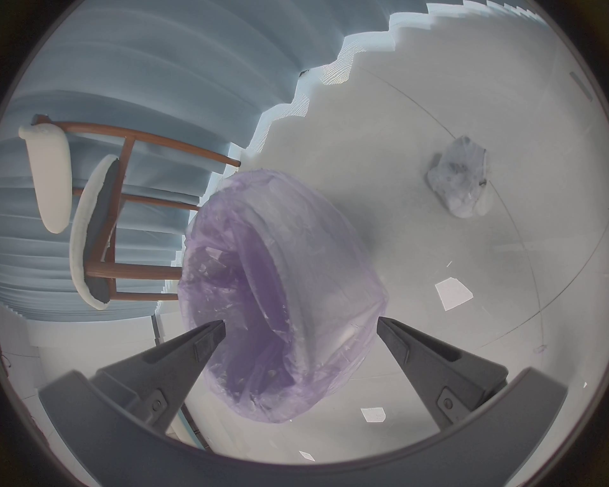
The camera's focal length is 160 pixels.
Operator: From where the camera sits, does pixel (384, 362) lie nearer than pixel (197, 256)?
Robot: no
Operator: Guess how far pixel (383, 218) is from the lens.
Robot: Pixel (383, 218) sits about 11.1in away.
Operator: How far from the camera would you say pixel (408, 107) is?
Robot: It's 9.6in away.
